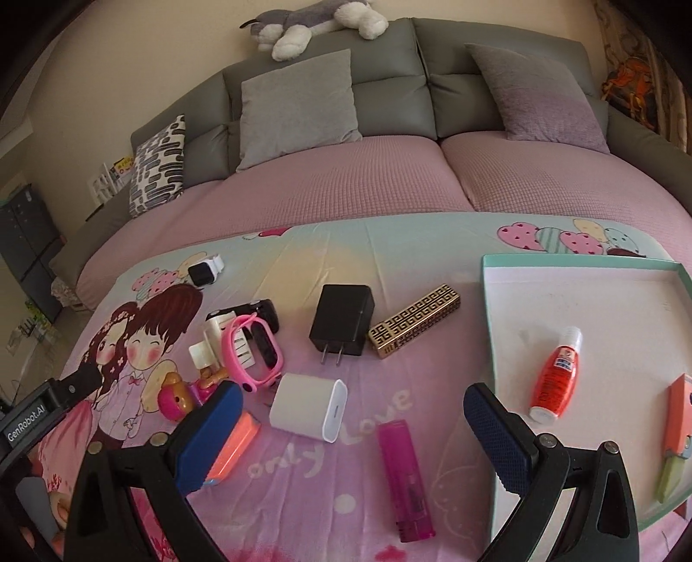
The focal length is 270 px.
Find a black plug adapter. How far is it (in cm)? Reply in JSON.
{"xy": [341, 322], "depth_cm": 20.0}
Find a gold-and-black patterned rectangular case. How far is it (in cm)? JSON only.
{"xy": [414, 321], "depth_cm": 19.7}
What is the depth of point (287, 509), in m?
0.13
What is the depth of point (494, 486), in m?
0.11
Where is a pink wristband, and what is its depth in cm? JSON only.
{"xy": [253, 352], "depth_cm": 22.8}
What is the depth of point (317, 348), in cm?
21.2
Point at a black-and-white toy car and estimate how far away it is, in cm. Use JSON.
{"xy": [257, 308], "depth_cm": 22.6}
